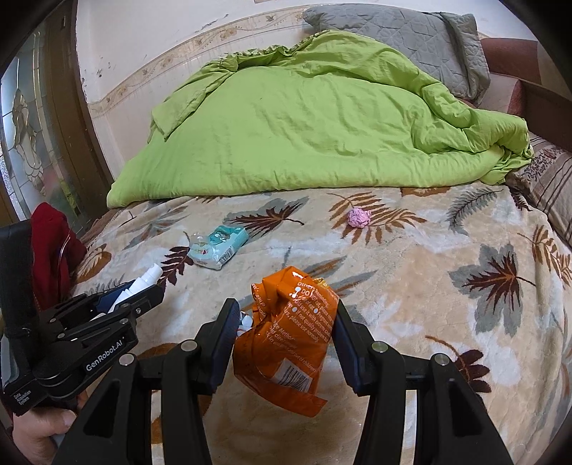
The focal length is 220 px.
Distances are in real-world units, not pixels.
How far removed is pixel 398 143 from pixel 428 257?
32.5 centimetres

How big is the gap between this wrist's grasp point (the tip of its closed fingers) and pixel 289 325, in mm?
33

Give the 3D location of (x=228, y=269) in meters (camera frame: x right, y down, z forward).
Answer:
(-0.069, 0.028, 0.273)

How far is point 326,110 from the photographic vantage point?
433 millimetres

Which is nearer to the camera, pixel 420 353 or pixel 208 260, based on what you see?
pixel 420 353

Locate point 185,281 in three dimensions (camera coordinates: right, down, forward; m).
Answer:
(-0.130, 0.046, 0.271)

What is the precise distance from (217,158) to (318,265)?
0.35 meters

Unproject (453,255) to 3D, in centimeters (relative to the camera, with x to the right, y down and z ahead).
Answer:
(21.5, 1.0, 21.3)

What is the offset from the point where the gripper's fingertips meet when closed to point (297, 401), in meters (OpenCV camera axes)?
(0.007, 0.046, -0.032)

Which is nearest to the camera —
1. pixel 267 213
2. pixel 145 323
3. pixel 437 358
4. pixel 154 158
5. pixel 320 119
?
pixel 437 358

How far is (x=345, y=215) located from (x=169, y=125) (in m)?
0.53

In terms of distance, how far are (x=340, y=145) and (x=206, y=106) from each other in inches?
14.37

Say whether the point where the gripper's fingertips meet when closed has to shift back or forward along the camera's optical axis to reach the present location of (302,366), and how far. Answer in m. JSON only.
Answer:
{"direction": "back", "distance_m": 0.031}

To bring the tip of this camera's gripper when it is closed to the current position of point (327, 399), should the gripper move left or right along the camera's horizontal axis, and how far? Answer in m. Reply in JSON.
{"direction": "right", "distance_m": 0.033}

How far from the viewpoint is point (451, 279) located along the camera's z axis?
189 mm

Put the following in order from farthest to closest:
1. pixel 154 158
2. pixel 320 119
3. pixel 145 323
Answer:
pixel 154 158 > pixel 320 119 > pixel 145 323

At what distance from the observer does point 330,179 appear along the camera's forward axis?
0.39 metres

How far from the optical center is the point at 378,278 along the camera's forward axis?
216mm

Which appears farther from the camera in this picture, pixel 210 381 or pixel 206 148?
pixel 206 148

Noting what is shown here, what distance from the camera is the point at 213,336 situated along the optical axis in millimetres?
84

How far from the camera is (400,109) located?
0.40m

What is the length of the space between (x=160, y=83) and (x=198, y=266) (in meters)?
0.92

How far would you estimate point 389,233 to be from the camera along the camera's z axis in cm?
26.1

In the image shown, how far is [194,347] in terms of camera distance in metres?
0.07

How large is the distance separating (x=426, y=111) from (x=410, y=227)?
1.225 feet

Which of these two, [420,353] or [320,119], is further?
[320,119]

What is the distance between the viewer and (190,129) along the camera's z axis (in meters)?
0.47
